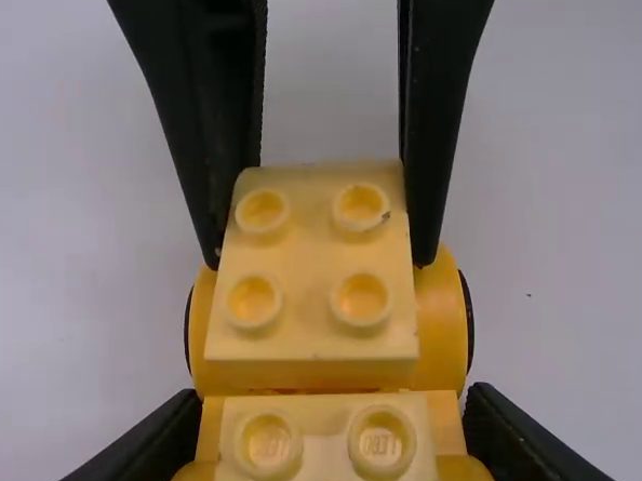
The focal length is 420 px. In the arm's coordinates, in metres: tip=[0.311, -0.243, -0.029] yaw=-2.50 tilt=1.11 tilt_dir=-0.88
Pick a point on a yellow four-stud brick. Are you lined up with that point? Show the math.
Yellow four-stud brick: pixel (313, 334)
Spot straight below the gripper: (334, 410)
Gap right in the image ≈ 0.001 m
Gap up in the image ≈ 0.002 m
Image right, in the arm's axes = (cos(yaw), sin(yaw)) = (cos(-2.50), sin(-2.50)) = (-0.801, -0.598)
Image up, in the arm's axes = (-sin(yaw), cos(yaw)) = (0.598, -0.801)
Move = gap right * image right + gap up * image up = 0.001 * (-0.801, -0.598) + 0.002 * (0.598, -0.801) = (0.000, -0.002) m
Target = tip + move = (0.311, -0.243) + (0.000, -0.002) = (0.311, -0.245) m
Length of the move = sqrt(0.000^2 + (-0.002)^2) = 0.002 m
Lined up (within 0.02 m)? 0.002 < 0.02, so yes
